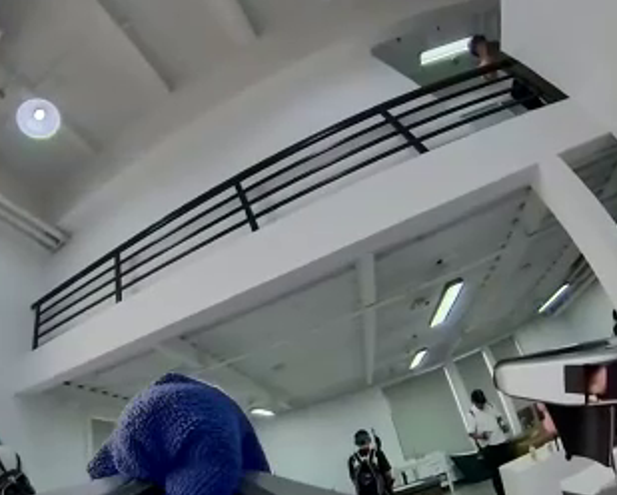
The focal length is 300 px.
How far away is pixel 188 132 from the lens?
12.256ft

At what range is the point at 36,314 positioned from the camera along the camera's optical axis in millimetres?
2864

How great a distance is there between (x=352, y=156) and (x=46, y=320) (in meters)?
4.055

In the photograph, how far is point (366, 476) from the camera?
3.197m

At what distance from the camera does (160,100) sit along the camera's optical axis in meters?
4.181

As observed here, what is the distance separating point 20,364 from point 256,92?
4565 mm

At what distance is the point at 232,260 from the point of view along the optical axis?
7.801ft

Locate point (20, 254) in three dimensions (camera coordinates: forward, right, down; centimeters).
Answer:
(309.0, -404.7, -13.3)

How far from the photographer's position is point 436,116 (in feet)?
9.912

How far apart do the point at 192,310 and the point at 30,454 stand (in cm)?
284.0

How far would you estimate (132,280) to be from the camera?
272.6cm

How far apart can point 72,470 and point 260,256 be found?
144.42 inches

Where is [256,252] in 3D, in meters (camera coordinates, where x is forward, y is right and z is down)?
(2.372, -0.392, 0.033)

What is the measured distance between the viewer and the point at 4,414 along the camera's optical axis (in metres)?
1.841

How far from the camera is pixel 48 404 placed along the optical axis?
2483mm

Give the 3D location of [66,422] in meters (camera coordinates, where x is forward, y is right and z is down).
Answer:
(2.615, -3.032, 2.258)

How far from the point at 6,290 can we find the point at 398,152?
4.846m

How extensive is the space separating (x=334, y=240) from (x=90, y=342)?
7.807ft
